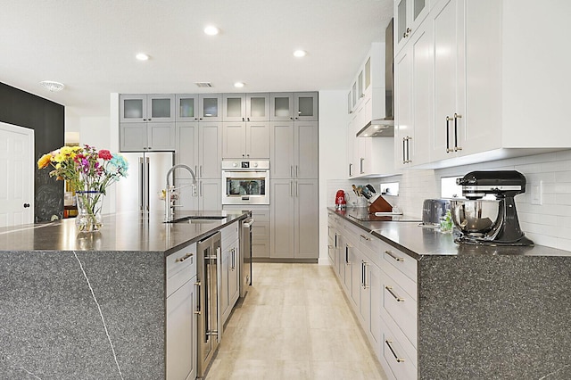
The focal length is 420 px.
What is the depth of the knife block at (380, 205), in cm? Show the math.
Endpoints: (368, 207), (392, 207)
Physical size ≈ 26.0 cm
Apparent size = 392 − 368 = 24 px
Distance = focal length × physical size / apparent size = 420 × 26.0 / 24 = 455.0 cm
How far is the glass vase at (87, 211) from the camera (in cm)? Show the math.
Endpoints: (89, 190), (89, 231)
Physical size ≈ 23.3 cm
Apparent size = 231 − 190 = 41 px
Distance = focal length × physical size / apparent size = 420 × 23.3 / 41 = 238.7 cm
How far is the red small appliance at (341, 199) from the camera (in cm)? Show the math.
Endpoints: (340, 189), (340, 210)
Physical size ≈ 30.2 cm
Apparent size = 210 − 189 = 21 px
Distance = focal length × physical size / apparent size = 420 × 30.2 / 21 = 604.0 cm
